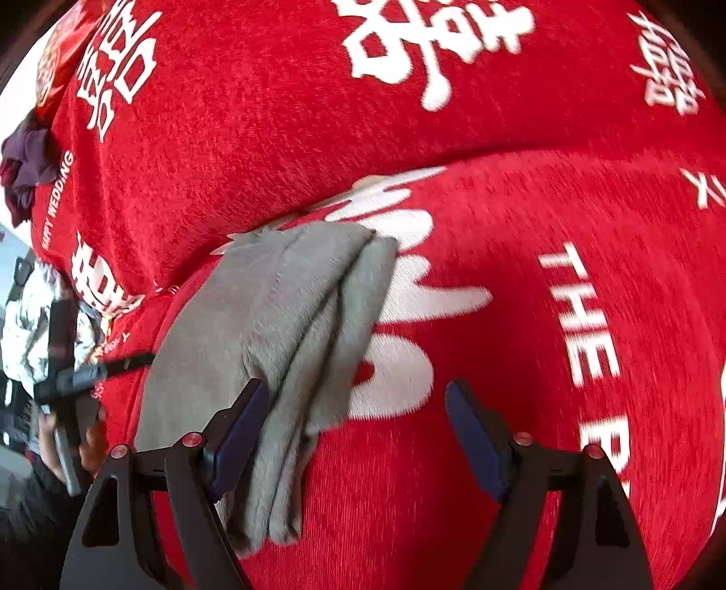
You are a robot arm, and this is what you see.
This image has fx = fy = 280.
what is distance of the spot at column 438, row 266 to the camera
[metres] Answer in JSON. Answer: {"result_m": 0.203}
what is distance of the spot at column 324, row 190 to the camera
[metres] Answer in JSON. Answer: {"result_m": 0.303}
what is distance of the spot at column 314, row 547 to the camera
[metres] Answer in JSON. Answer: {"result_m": 0.130}
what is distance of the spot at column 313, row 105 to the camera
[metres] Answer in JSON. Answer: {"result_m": 0.210}
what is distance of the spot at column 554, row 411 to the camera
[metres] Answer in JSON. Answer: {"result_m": 0.115}
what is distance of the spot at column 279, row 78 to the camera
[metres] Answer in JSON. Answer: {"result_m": 0.194}
